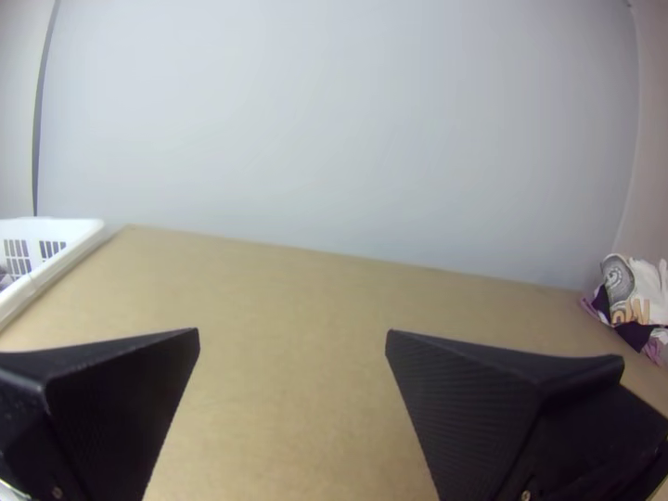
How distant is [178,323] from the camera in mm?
277

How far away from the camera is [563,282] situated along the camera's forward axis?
871 mm

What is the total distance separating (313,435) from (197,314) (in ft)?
0.568

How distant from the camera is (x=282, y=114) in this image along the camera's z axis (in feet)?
1.917

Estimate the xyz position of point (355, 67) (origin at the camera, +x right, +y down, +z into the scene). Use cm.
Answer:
(5.4, -36.6, 56.7)

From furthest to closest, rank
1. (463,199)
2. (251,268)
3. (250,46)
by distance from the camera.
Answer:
1. (463,199)
2. (250,46)
3. (251,268)

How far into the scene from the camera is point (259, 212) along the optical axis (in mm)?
646

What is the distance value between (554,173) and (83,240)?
3.460 feet

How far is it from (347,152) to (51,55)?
2.511ft

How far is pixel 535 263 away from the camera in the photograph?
814mm

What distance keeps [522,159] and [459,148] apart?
7.92 inches

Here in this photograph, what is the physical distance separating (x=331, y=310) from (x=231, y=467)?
23.1 cm

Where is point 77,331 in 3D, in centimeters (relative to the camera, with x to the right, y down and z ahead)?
(-23.0, 7.4, 21.5)

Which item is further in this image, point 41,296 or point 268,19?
point 268,19

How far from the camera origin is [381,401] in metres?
0.250

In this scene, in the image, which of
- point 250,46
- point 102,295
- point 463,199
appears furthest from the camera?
point 463,199

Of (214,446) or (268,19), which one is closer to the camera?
(214,446)

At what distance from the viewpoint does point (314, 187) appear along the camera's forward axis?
64.4cm

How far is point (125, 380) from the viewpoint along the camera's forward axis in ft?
0.184

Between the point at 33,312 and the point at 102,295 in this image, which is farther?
the point at 102,295

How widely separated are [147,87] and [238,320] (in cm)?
54.0

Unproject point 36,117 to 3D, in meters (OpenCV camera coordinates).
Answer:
(-0.704, -0.339, 0.471)

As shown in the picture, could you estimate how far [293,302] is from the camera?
36.6 centimetres
